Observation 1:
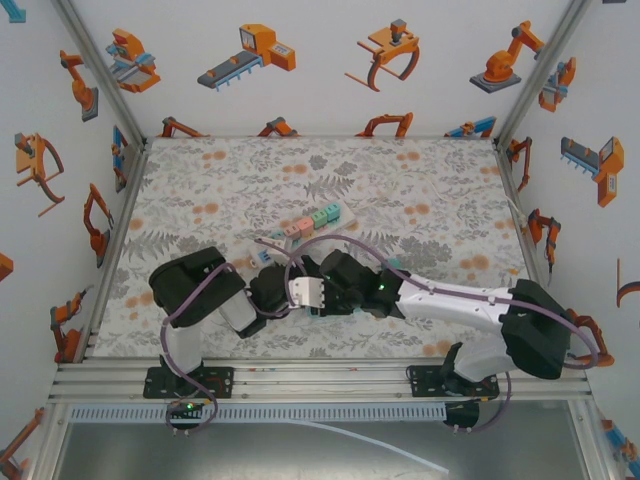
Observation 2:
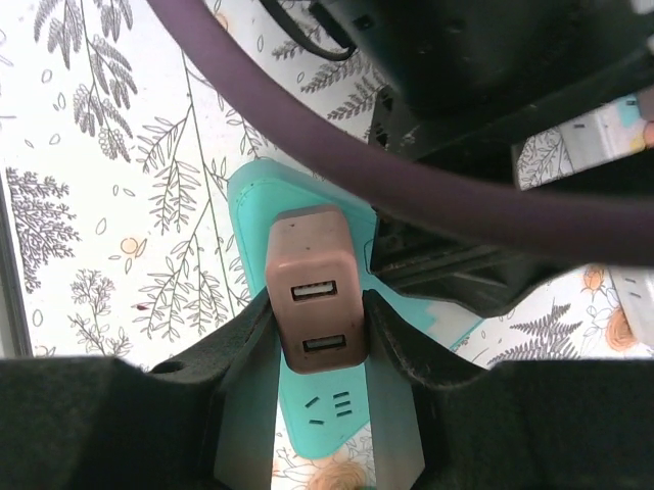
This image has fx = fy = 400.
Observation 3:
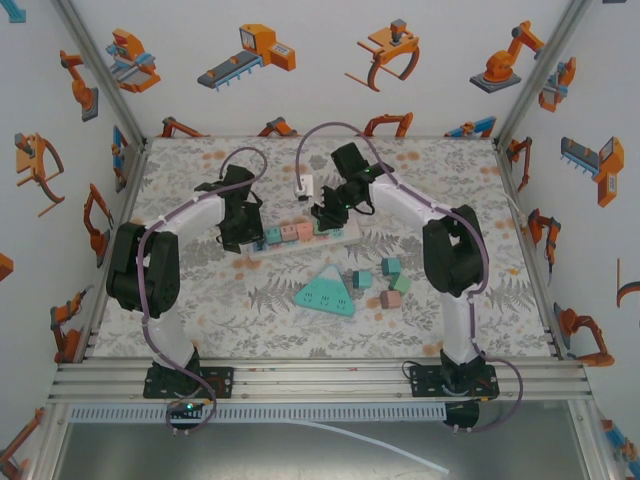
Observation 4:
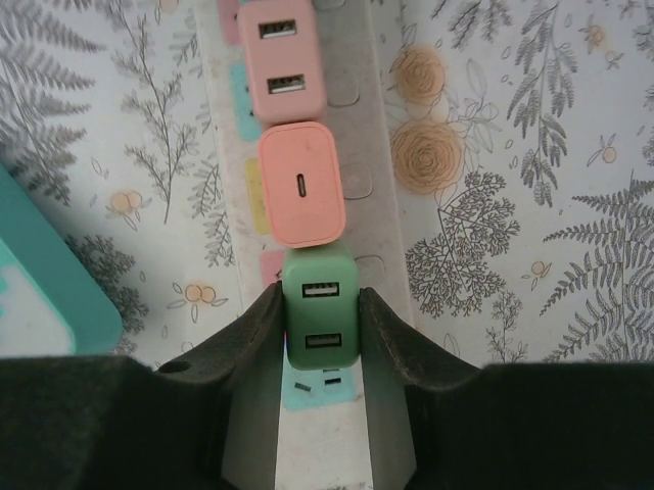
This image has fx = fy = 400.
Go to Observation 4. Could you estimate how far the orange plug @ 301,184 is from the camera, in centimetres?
14.1 centimetres
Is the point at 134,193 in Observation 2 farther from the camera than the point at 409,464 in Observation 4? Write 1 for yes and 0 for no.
1
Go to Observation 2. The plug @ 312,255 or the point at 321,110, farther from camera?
the point at 321,110
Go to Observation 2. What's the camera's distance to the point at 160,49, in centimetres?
17.2 centimetres
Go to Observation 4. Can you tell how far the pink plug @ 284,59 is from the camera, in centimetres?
13.6 centimetres
